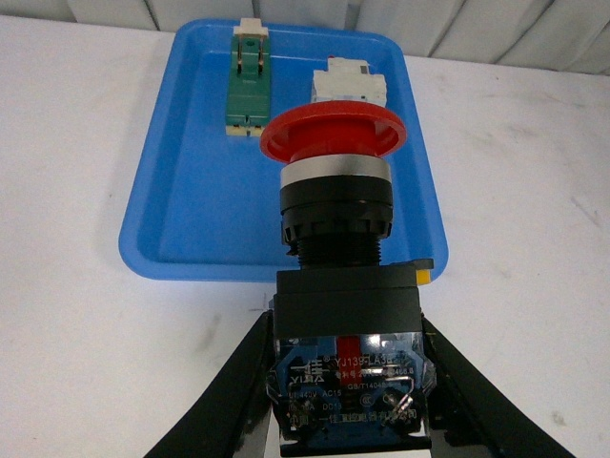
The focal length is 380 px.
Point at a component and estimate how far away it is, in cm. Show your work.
Position in the image: (246, 80)
Edges: (229, 77), (270, 77)
Size in the image = 270 - 229 = 41 px
Real size ≈ 4.2 cm
Depth = focal length * real size / size in the image = 380 * 4.2 / 41 = 38.9 cm
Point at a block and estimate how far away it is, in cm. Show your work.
Position in the image: (350, 83)
Edges: (312, 78), (386, 84)
Size in the image = sqrt((386 - 312)^2 + (84 - 78)^2) = 74 px
Real size ≈ 7.8 cm
Depth = focal length * real size / size in the image = 380 * 7.8 / 74 = 40.1 cm
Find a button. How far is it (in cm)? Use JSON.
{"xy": [335, 200], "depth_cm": 8.3}
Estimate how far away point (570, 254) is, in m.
0.366
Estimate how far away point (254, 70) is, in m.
0.393
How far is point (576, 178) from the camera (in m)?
0.416
